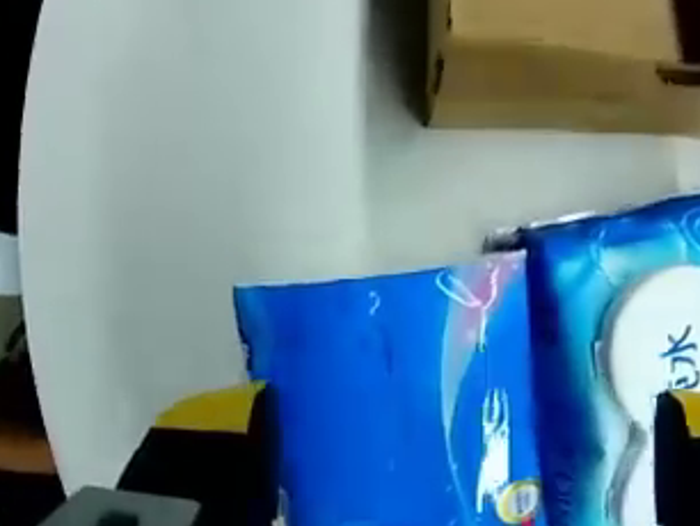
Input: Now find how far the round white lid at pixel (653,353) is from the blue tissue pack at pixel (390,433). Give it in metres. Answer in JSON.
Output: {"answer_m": 0.089}
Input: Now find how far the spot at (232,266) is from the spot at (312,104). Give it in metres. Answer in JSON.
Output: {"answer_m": 0.081}
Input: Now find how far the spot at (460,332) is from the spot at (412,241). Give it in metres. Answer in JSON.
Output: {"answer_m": 0.066}
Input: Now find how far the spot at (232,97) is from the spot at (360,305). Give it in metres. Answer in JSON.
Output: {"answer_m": 0.121}
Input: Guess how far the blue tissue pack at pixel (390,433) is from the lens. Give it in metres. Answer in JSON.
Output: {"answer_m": 0.150}
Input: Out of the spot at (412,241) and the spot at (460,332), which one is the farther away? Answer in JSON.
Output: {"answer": "spot at (412,241)"}
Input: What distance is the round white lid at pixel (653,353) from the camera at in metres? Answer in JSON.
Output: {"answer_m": 0.132}
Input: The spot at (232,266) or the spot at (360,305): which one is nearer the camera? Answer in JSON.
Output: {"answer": "spot at (360,305)"}
